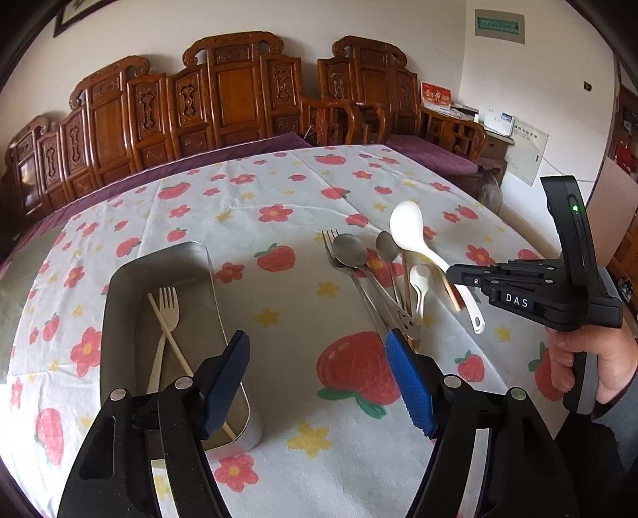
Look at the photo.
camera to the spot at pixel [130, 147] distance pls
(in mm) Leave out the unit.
836
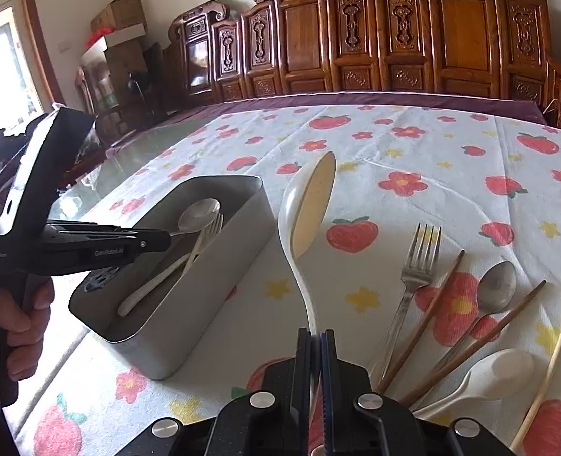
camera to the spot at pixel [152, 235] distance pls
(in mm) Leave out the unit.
253
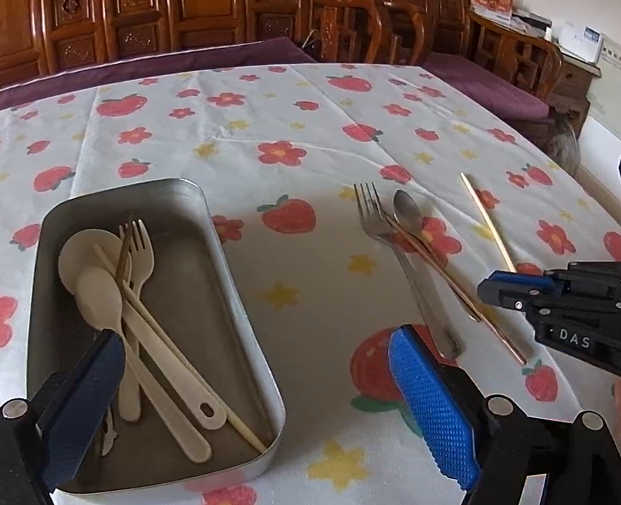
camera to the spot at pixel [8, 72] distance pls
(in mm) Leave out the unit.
826
